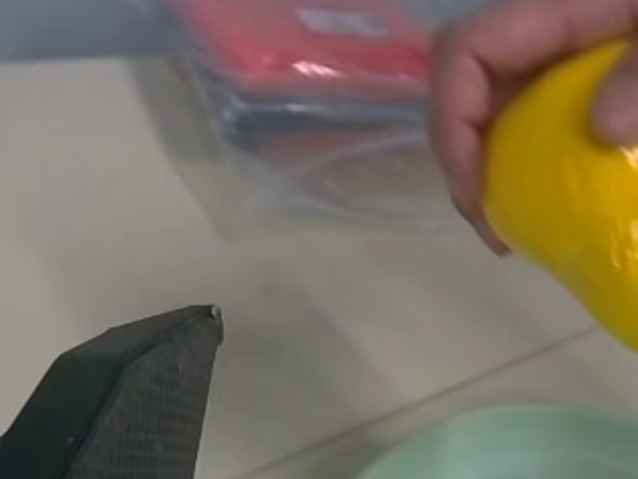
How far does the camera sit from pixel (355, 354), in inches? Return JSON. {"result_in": 14.3}
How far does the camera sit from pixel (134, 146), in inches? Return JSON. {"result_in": 19.5}
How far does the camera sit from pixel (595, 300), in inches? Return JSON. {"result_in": 8.3}
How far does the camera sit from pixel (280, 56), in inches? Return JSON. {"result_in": 19.3}
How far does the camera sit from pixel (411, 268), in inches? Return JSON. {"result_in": 16.7}
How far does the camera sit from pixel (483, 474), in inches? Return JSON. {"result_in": 11.6}
